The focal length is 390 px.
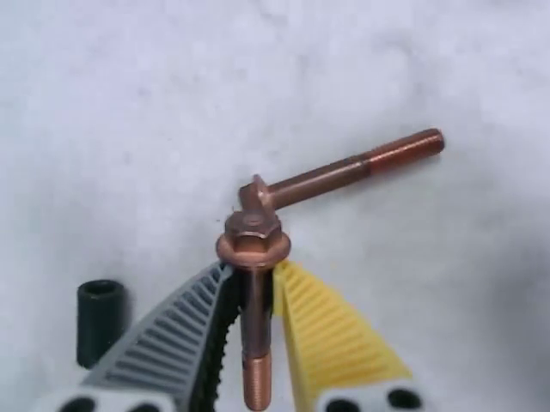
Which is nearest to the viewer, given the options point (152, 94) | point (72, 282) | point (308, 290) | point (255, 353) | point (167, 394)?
point (167, 394)

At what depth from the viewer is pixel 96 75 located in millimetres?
155

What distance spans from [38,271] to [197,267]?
74mm

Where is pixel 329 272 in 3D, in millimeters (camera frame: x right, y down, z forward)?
(22, 27, 158)

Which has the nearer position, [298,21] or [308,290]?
[308,290]

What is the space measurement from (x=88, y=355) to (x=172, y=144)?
93 millimetres

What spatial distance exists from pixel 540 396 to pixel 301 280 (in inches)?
4.89

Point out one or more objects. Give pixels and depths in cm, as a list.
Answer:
- copper bolt (251, 245): 10.7 cm

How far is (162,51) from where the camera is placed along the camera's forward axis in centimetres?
15.0

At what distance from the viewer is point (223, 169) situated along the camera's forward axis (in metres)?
0.16

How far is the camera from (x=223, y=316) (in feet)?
0.34

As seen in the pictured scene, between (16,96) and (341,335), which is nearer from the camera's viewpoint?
(341,335)

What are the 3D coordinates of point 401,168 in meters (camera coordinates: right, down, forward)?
(0.048, -0.014, 0.147)

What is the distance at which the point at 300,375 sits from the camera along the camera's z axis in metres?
0.08

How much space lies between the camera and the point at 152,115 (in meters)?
0.15

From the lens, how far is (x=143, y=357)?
8.2 cm

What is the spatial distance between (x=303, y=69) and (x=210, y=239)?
0.253ft

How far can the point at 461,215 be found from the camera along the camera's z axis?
14.7cm
